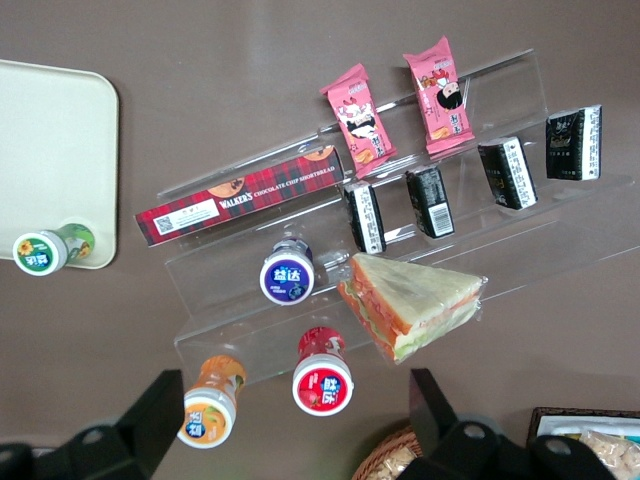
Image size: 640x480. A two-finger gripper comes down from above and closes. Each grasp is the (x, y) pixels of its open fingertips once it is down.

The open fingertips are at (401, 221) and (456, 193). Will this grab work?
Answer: Yes

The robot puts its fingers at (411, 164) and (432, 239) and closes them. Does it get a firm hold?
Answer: No

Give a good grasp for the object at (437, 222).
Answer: [[405, 208], [449, 193]]

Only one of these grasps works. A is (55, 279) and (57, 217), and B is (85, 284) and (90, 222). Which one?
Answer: A

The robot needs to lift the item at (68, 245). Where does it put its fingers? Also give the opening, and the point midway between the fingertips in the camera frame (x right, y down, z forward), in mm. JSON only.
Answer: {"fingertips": [[39, 221], [65, 274]], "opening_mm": 75, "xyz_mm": [-353, 10, 497]}

